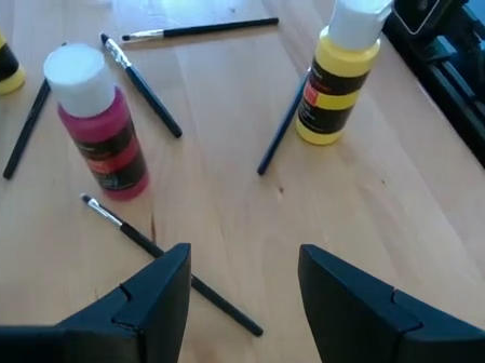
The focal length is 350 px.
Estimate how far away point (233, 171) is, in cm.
24.2
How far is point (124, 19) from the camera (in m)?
0.327
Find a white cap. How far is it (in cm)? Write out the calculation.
Location: (75, 69)
Opposite edges: (66, 45), (93, 116)
Apparent span = √((93 − 66)² + (116 − 45)²) = 76 px
Actual span ≈ 3.3 cm
Distance = focal length × actual span / apparent span = 350 × 3.3 / 76 = 15.2 cm
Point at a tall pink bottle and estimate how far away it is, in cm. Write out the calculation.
Location: (92, 108)
Opposite edges: (70, 135), (128, 106)
Apparent span = √((128 − 70)² + (135 − 106)²) = 65 px
Actual span ≈ 3.2 cm
Distance = focal length × actual span / apparent span = 350 × 3.2 / 65 = 17.2 cm
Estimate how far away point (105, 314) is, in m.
0.063
